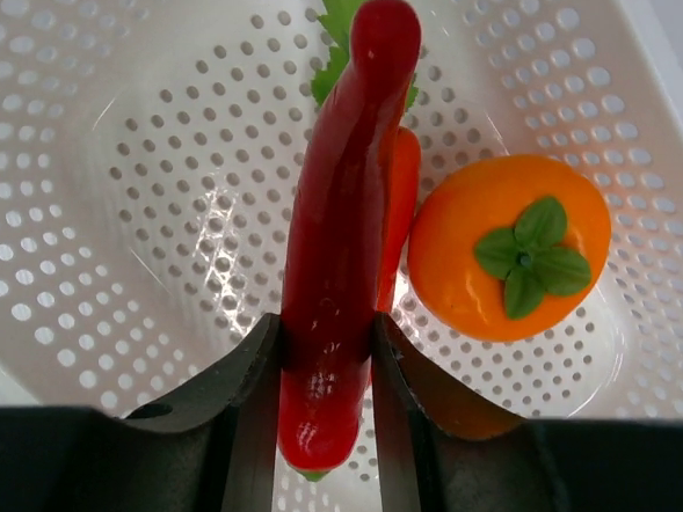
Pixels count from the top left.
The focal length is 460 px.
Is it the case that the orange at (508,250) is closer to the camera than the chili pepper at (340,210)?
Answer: No.
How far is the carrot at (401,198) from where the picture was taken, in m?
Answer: 0.191 m.
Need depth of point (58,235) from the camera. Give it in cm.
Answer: 19.8 cm.
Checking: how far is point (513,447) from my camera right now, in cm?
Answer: 4.0 cm.
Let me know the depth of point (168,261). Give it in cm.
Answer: 22.8 cm.
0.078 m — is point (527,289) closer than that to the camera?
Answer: No.
